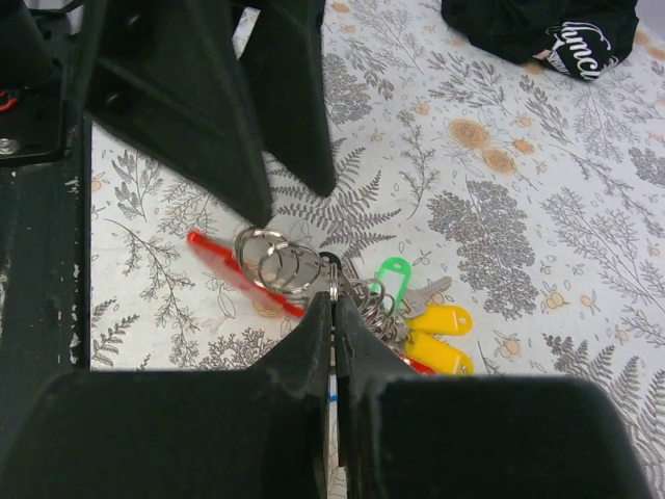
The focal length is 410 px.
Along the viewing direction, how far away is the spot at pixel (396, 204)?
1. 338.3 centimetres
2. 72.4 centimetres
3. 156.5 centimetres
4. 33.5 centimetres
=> 4
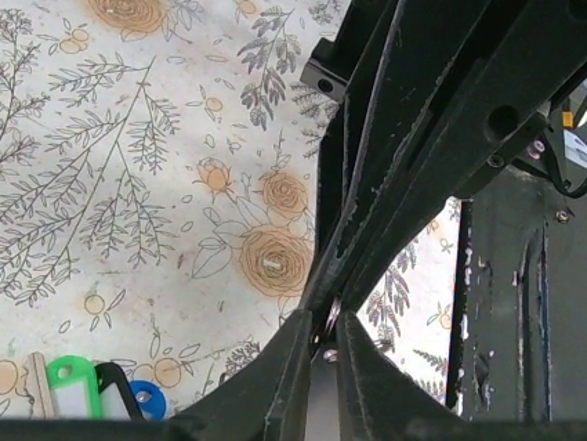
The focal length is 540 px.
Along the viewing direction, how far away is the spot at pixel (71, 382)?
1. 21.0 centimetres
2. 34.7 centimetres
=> 1
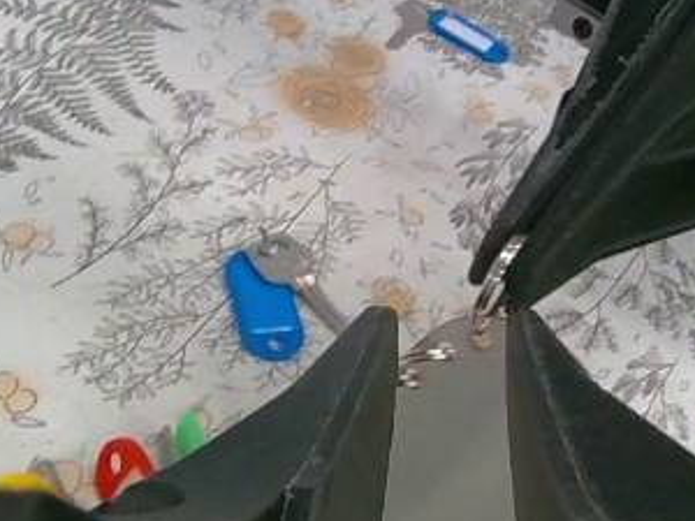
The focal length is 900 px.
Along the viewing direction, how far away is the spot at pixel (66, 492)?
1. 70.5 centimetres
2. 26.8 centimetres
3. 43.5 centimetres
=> 2
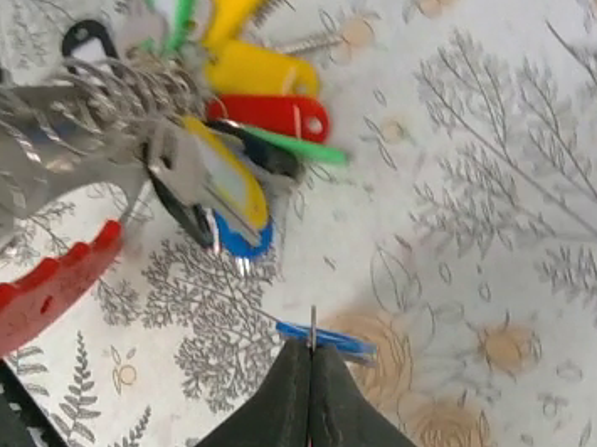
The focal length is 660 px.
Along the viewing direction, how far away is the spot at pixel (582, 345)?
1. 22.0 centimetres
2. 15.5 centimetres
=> 1
